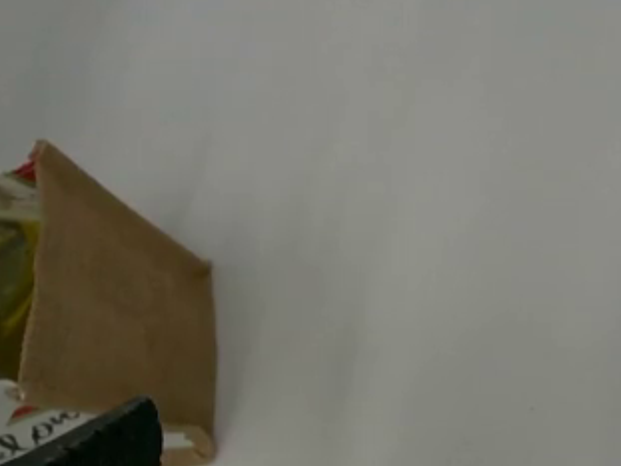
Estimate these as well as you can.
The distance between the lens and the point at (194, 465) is 0.470 meters.
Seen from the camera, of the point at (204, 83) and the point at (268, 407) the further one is the point at (204, 83).
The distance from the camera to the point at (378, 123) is 0.544 meters.
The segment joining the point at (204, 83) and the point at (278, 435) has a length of 0.297 meters.
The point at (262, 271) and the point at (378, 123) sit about 0.129 meters from each other.
